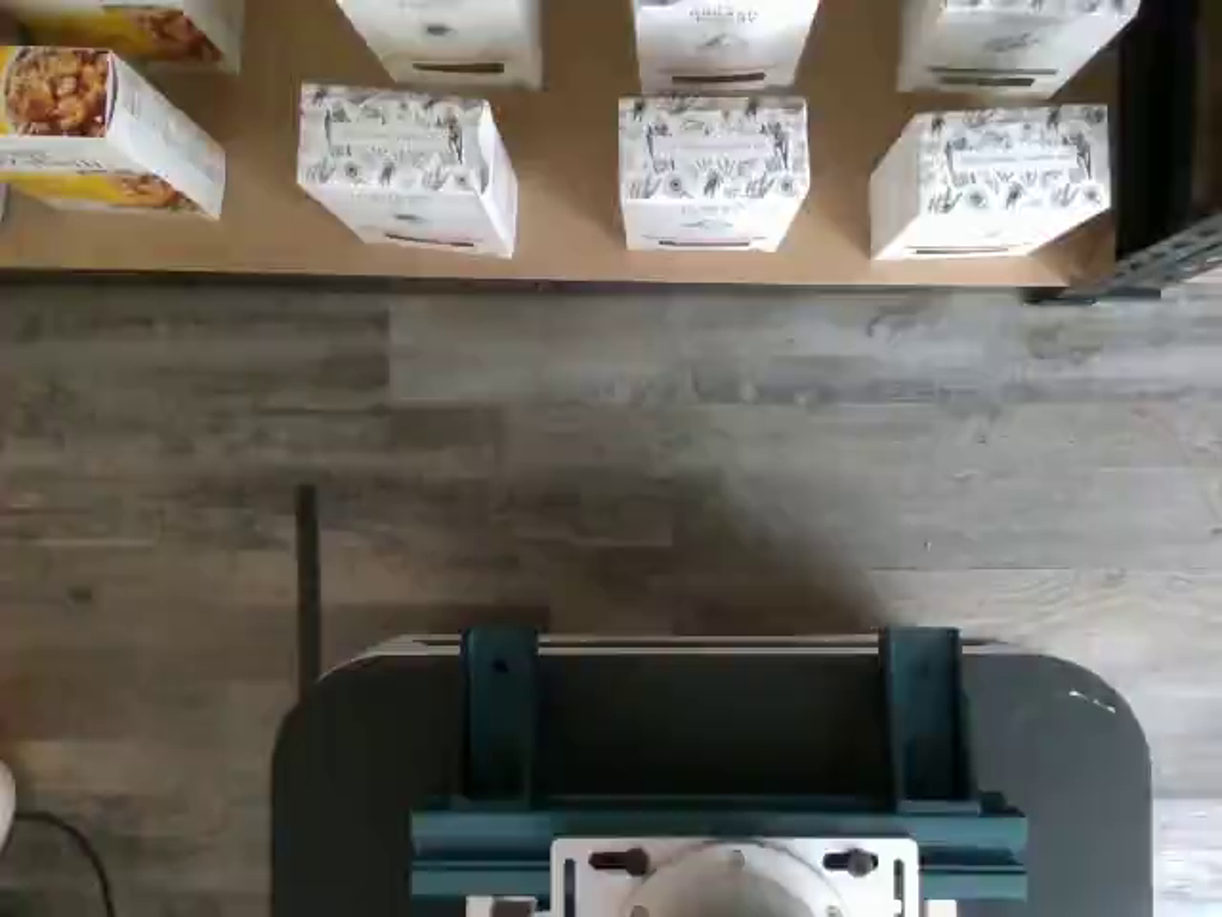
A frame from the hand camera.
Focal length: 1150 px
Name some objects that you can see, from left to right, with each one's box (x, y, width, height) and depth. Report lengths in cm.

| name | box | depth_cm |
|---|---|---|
| yellow and white food box | [0, 46, 225, 172] | 74.5 |
| white patterned box | [298, 84, 219, 174] | 75.4 |
| white patterned box | [619, 97, 191, 155] | 75.2 |
| white patterned box | [634, 0, 185, 92] | 85.6 |
| white patterned box | [869, 105, 242, 155] | 74.6 |

